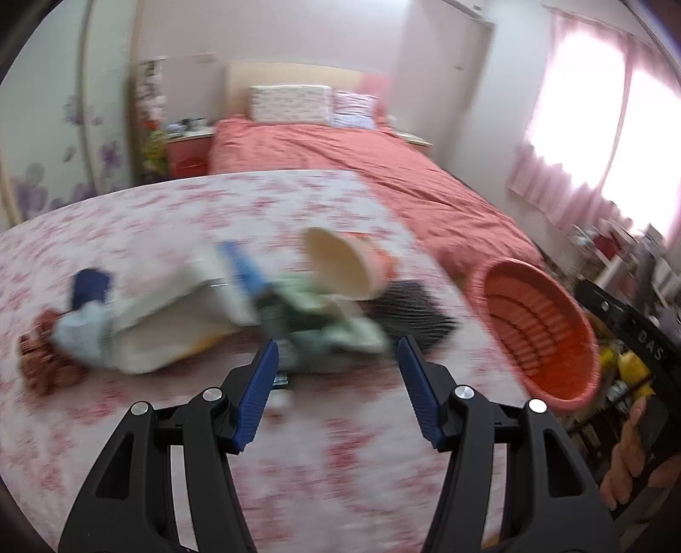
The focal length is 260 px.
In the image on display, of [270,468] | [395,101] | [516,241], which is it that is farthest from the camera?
[395,101]

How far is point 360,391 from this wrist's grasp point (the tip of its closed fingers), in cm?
7.8

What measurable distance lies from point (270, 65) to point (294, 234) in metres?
2.189

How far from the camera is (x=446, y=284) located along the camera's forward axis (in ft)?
0.965

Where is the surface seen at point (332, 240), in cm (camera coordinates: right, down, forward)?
(-0.6, -3.1, 21.5)

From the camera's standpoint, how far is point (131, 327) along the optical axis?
14.3 cm

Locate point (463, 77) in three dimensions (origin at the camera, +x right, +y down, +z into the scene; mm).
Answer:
(1463, -2359, 2150)

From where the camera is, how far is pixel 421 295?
271 mm

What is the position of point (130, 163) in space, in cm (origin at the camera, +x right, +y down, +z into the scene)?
(-180.6, -98.4, 157.0)

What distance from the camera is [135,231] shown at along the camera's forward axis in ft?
0.905

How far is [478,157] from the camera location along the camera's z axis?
2.500 m

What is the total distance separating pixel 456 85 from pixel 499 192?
1372mm

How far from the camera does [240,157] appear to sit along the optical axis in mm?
1188

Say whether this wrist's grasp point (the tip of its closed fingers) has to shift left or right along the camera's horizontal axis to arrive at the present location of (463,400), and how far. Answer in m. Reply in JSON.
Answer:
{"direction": "right", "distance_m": 0.039}

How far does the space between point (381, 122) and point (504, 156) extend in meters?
1.366

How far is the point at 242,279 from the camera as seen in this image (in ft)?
0.664

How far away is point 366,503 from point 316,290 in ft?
0.552

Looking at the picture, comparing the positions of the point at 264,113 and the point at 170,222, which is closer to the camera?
the point at 170,222

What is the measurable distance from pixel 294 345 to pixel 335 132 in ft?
6.572

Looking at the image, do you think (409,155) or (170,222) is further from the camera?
(409,155)

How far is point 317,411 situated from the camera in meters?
0.169

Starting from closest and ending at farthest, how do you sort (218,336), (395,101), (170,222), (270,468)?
(270,468), (218,336), (170,222), (395,101)

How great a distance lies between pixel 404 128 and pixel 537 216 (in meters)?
1.692

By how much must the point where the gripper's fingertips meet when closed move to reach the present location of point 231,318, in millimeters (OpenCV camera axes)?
(-72, -7, 35)

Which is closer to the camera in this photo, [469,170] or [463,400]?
[463,400]

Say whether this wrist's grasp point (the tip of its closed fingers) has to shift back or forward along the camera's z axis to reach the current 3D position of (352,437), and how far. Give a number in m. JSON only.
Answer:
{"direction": "forward", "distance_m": 0.027}

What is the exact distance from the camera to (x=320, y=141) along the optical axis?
1555mm
